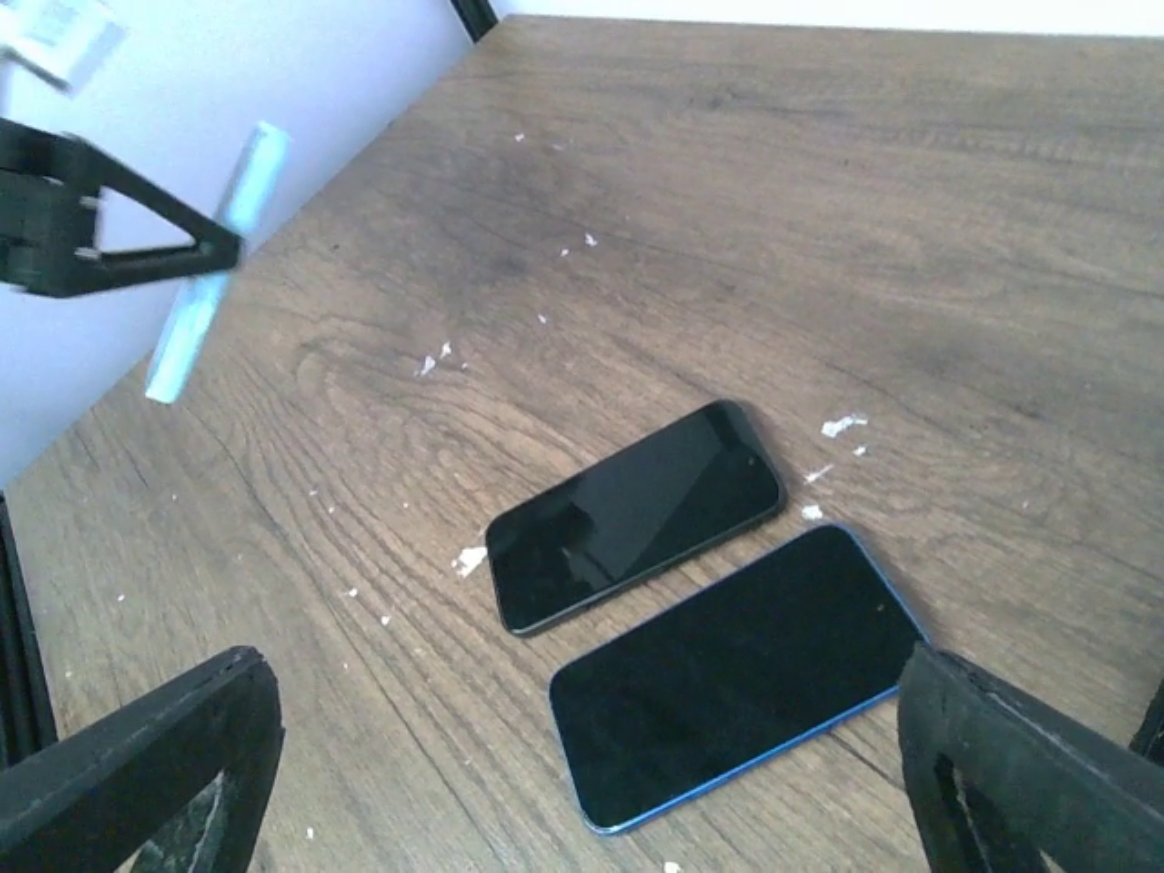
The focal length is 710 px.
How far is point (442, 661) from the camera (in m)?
0.349
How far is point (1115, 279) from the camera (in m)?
0.310
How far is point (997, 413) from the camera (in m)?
0.299
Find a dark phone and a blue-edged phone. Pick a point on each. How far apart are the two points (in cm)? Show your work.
Dark phone: pixel (633, 513), depth ≈ 34.1 cm
Blue-edged phone: pixel (737, 679), depth ≈ 27.7 cm
Difference in the image plane ≈ 6.8 cm
Depth difference = 34.1 − 27.7 = 6.4 cm
Total distance = √(difference in the image plane² + depth difference²) = √(6.8² + 6.4²) = 9.3 cm
